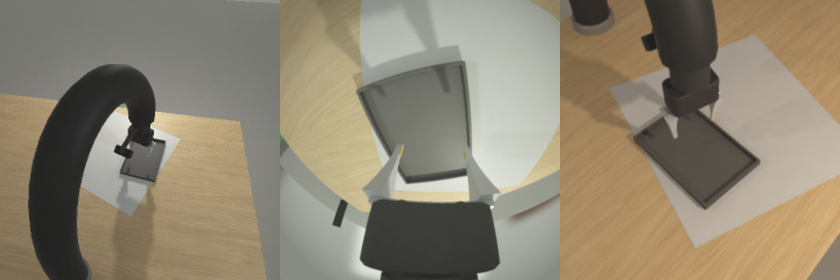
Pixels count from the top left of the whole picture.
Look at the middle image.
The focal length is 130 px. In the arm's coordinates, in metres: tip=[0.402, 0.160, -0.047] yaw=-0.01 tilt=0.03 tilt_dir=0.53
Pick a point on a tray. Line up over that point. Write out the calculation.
Tray: at (423, 119)
Going straight down, the gripper lands at: (432, 127)
Error right in the picture: about -0.011 m
Error up in the picture: about 0.011 m
Picture right, in the arm's axes = (cos(yaw), sin(yaw)) = (cos(-0.01), sin(-0.01)) = (1.000, -0.010)
Picture up, in the arm's axes = (-sin(yaw), cos(yaw)) = (0.010, 1.000)
Move = error right * picture right + error up * picture up = -0.011 * (1.000, -0.010) + 0.011 * (0.010, 1.000) = (-0.011, 0.011) m
New position = tip + move = (0.402, 0.160) + (-0.011, 0.011) = (0.391, 0.171) m
Distance to move = sqrt((-0.011)^2 + 0.011^2) = 0.016 m
Lined up before moving (within 0.02 m)? 0.016 < 0.02, so yes
